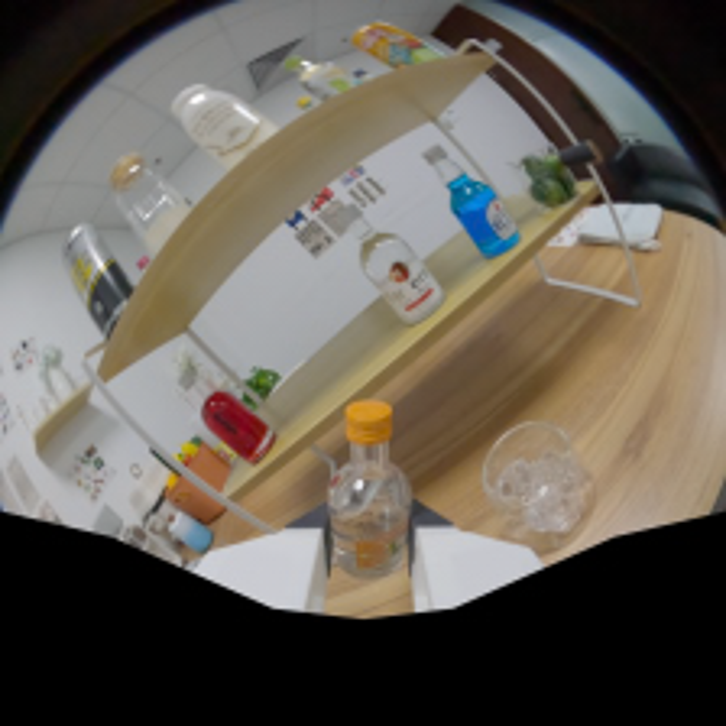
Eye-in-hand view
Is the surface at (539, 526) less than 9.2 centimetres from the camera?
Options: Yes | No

No

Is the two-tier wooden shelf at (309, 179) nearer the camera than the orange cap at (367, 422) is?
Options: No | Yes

No

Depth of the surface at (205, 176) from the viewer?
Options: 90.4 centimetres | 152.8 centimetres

152.8 centimetres

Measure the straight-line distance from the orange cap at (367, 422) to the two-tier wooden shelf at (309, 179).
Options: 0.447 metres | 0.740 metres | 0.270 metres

0.270 metres

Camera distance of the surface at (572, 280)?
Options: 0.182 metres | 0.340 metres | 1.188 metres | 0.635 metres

0.340 metres

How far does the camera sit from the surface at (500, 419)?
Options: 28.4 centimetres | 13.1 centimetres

28.4 centimetres

